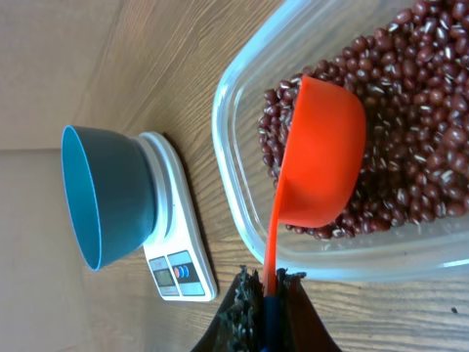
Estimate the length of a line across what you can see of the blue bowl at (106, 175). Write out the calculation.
Physical span ≈ 13.9 cm
Opposite edges: (98, 129), (121, 257)
Apparent span = √((121 − 98)² + (257 − 129)²) = 130 px
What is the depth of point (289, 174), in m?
0.11
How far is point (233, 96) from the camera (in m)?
0.17
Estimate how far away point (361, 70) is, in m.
0.16
